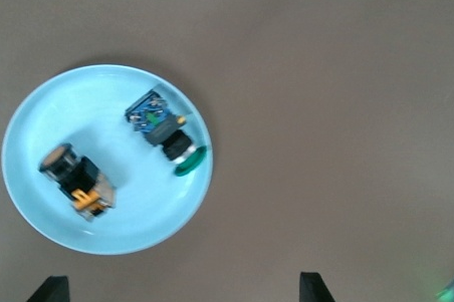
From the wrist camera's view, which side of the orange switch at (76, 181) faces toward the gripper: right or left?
right
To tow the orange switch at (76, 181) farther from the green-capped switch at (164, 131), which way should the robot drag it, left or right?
left
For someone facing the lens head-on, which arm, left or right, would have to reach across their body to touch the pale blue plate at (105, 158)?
left
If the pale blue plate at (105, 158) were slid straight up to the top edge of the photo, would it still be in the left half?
yes
